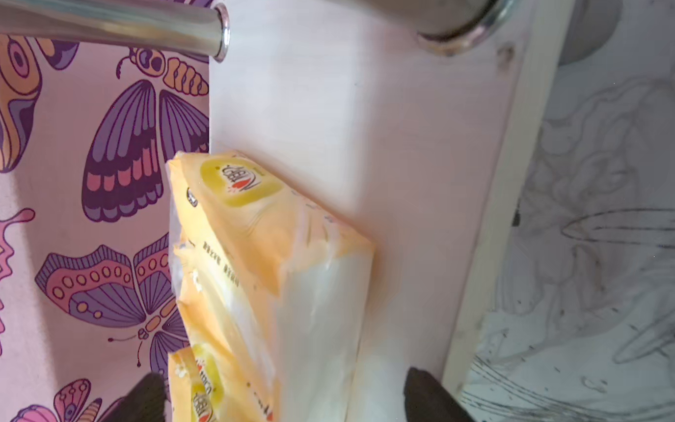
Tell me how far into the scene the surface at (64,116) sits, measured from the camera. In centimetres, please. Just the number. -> 30.9
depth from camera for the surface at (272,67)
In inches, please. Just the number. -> 5.8
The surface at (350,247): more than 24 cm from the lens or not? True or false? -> false
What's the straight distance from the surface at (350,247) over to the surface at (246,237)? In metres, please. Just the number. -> 0.033
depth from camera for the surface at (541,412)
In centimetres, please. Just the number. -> 14.9
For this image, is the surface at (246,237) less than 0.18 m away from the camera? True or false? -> true
